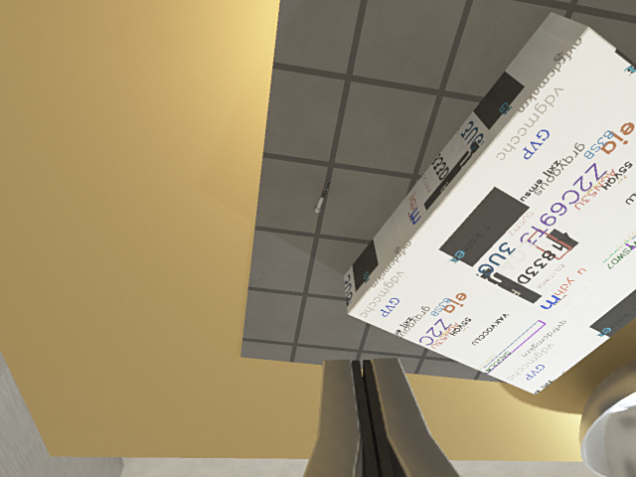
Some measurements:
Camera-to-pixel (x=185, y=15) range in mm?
255
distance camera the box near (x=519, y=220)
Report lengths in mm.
281
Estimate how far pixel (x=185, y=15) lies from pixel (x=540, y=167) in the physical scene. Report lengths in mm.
210
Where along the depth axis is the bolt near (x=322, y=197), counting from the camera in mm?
314
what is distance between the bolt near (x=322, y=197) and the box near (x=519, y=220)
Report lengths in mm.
122
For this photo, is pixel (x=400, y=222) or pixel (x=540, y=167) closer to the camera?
pixel (x=540, y=167)
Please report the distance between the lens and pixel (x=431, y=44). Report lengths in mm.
264
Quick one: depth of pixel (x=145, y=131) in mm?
291
